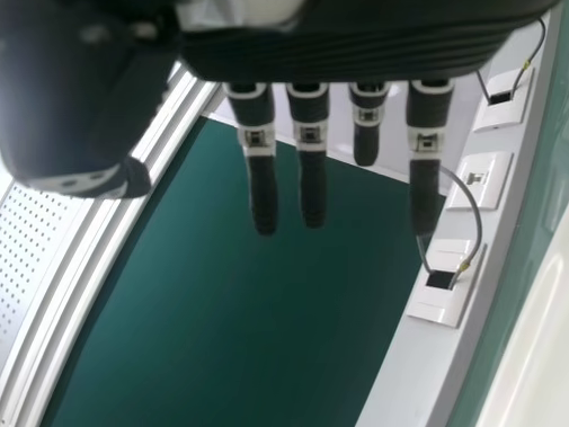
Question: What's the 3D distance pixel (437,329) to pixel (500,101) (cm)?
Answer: They're about 39.4 centimetres apart.

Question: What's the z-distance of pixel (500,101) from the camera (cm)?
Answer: I'd say 61.1 centimetres.

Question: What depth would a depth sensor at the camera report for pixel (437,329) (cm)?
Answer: 48.8 centimetres from the camera.

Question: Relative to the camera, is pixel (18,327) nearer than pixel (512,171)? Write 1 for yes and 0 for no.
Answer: 0

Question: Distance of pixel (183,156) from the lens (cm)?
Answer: 69.9 centimetres.

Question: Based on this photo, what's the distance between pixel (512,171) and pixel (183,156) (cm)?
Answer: About 53.0 centimetres, straight-line.

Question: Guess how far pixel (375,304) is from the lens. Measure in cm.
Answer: The camera is 58.2 centimetres from pixel (375,304).

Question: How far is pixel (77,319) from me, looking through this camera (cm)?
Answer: It's roughly 61.1 centimetres from the lens.

